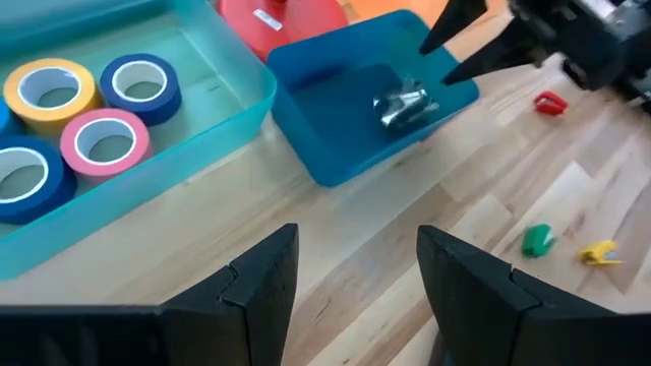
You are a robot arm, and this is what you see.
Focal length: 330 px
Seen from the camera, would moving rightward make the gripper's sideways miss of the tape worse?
yes
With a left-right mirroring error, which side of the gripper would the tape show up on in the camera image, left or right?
right
